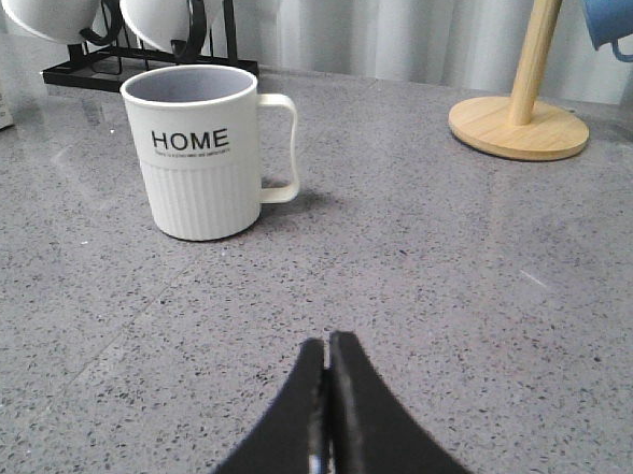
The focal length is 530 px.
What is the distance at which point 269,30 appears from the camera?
727mm

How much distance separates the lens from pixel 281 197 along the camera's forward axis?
38.0 centimetres

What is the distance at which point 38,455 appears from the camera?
0.741ft

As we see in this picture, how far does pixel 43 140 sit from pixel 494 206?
1.310ft

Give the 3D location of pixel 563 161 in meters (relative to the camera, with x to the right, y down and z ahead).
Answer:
(0.217, -0.066, 0.467)

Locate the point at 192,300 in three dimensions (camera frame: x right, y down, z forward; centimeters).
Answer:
(-7.2, 3.7, 30.8)

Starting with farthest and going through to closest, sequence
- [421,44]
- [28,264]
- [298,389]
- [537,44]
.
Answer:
[421,44] > [537,44] > [28,264] > [298,389]

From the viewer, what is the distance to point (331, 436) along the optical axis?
95 mm

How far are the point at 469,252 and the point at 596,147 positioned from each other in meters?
0.231

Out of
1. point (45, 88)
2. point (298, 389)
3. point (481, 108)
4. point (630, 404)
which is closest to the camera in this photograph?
point (298, 389)

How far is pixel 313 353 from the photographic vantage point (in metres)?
0.104

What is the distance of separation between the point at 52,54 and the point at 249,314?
60.6 cm

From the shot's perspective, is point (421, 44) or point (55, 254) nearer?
point (55, 254)

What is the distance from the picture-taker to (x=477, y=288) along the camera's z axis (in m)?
0.319

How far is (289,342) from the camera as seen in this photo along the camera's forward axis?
28.0 cm

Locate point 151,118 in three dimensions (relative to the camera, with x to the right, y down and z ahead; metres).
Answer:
(-0.094, -0.068, 0.304)

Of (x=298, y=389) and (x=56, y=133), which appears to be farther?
(x=56, y=133)

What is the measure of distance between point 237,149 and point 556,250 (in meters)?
0.219

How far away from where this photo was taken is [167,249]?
13.75 inches

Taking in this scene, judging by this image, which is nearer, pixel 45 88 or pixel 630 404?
pixel 630 404

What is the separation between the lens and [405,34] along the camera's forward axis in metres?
0.668

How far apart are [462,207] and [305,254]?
0.133m

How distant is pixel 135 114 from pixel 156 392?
15.9 centimetres
